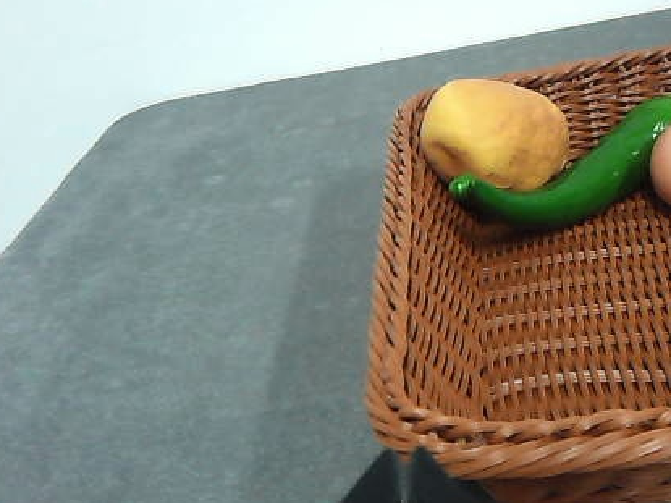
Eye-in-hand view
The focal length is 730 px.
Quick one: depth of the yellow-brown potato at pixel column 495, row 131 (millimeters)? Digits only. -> 343
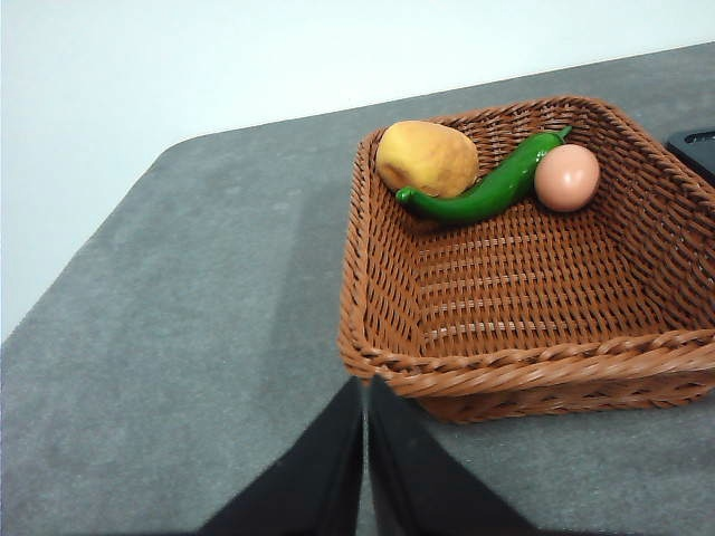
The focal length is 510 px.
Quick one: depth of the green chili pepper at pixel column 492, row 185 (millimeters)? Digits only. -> 371
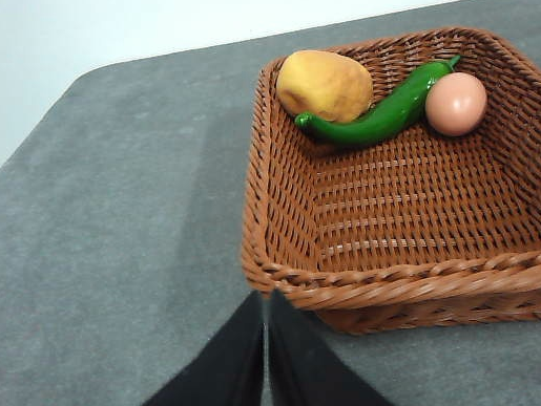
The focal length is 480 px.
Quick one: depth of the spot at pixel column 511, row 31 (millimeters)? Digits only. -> 553
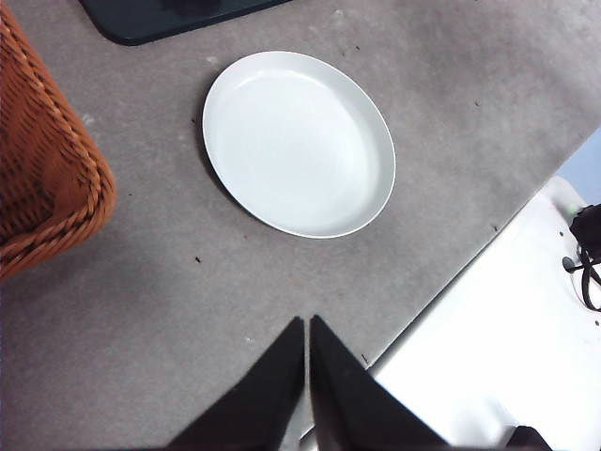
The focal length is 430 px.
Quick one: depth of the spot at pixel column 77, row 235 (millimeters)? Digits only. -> 245
